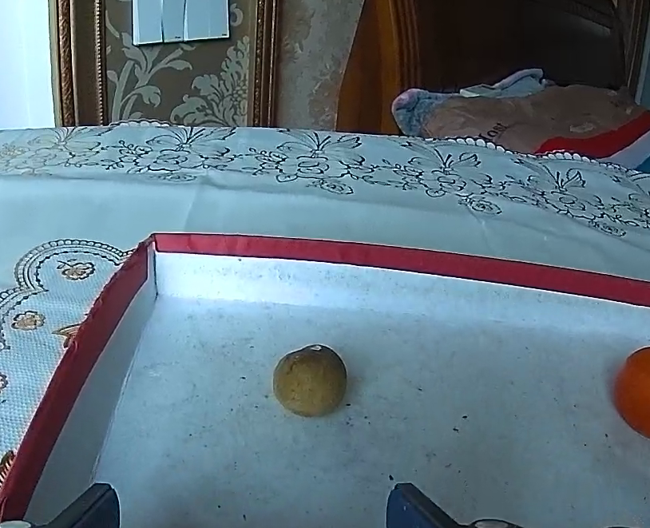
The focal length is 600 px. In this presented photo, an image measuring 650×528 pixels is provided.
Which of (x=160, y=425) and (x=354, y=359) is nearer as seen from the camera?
(x=160, y=425)

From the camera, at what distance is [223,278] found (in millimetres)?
294

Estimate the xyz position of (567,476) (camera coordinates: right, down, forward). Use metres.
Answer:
(0.100, 0.081, 0.217)

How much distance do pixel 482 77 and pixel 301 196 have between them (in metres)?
1.118

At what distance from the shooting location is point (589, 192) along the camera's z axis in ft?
1.847

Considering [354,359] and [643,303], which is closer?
[354,359]

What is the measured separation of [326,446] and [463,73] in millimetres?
1261

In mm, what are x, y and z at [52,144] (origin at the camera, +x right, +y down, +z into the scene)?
(-251, -120, 516)

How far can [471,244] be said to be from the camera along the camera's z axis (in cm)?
40.2

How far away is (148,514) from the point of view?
18.0cm

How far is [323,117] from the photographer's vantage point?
1.242m

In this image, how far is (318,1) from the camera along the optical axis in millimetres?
1110

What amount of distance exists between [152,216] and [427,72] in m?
0.964

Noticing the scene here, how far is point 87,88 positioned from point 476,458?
753 millimetres

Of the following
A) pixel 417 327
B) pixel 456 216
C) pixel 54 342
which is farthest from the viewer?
pixel 456 216

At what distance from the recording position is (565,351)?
29.2 cm

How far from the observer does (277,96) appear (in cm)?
113.0

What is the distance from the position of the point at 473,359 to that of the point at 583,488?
8.5cm

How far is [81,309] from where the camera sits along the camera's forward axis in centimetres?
28.3

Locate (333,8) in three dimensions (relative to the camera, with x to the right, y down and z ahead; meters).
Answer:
(0.029, -0.524, 1.149)

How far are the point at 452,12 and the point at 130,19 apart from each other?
764 millimetres

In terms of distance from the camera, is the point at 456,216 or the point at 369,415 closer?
the point at 369,415

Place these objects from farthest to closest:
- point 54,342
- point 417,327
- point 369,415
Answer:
point 417,327 > point 54,342 > point 369,415
